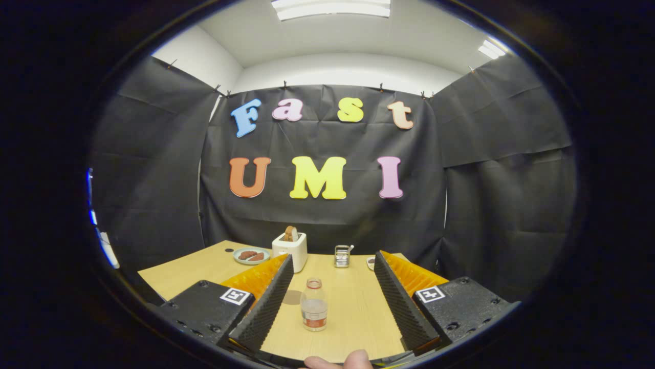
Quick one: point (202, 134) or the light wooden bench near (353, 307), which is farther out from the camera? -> Point (202, 134).
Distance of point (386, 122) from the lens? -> 106.4 cm.
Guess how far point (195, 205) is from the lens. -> 96.8 cm.
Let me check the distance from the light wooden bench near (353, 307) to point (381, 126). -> 116.9 cm.
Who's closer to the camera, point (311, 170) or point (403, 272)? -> Point (403, 272).
